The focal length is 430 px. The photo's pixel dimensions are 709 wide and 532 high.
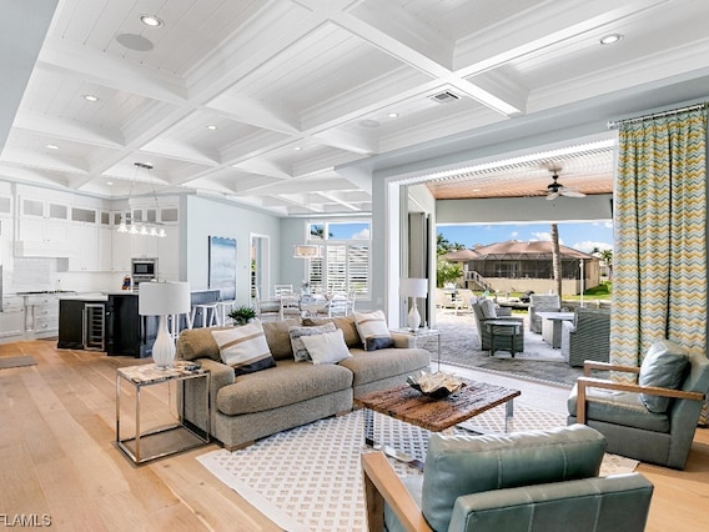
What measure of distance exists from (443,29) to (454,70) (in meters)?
0.33

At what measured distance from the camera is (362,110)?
4.33 m

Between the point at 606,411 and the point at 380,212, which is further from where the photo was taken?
the point at 380,212

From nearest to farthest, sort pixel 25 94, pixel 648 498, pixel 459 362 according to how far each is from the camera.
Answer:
pixel 648 498 → pixel 25 94 → pixel 459 362

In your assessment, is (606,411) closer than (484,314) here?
Yes

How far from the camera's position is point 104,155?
6.67 metres

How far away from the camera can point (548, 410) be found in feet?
13.6

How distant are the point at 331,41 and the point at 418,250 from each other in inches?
270

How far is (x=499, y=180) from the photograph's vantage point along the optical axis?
847cm

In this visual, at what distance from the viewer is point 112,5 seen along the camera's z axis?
3010 millimetres

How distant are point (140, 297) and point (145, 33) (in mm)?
2076

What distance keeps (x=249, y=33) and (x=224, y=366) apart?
8.58ft

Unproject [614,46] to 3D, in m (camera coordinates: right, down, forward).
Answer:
(2.12, -1.78, 3.42)

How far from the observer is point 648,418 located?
303 cm

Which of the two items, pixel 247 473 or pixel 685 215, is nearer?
pixel 247 473

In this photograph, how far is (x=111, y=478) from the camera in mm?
2916

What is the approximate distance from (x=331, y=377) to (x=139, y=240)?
735 cm

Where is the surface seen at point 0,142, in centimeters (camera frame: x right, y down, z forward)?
(-448, -156, 560)

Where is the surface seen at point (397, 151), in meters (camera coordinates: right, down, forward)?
(0.58, -1.53, 5.75)

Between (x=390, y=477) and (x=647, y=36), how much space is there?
371 cm

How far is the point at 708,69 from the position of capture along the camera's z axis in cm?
332

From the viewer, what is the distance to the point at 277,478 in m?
2.89

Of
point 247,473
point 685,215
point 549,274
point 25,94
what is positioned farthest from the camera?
point 549,274
